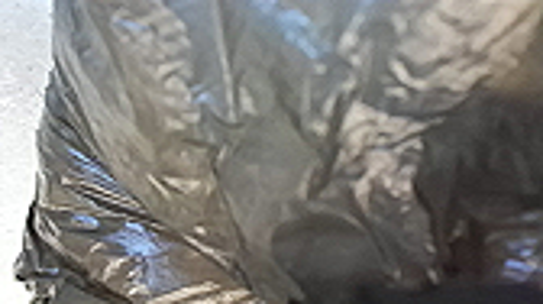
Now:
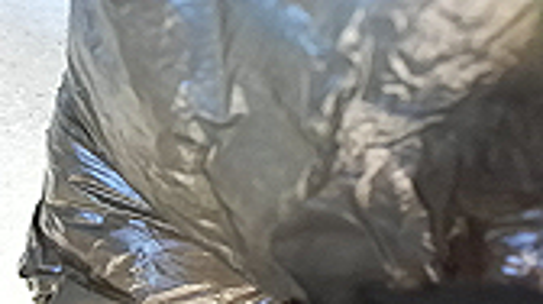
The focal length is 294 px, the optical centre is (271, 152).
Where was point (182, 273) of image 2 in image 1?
[181, 276]
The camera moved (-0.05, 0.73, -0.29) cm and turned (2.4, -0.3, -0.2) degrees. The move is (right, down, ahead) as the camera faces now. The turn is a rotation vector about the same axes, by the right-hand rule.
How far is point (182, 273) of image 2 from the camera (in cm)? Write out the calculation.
Match in image 1: (181, 276)
Lens distortion: small
With the camera's turn undone = (181, 276) rotated by (-2.4, 0.3, 0.2) degrees = (181, 290)
Parallax in y = 290 - 273 = 17 px
Pixels from centre = 290 - 152 = 138 px
Depth = (focal length * move down - pixels from centre * move ahead) / parallax = (294 * 0.73 - 138 * (-0.29)) / 17 = (214.62 - (-40.02)) / 17 = 254.64 / 17 = 15.0 cm
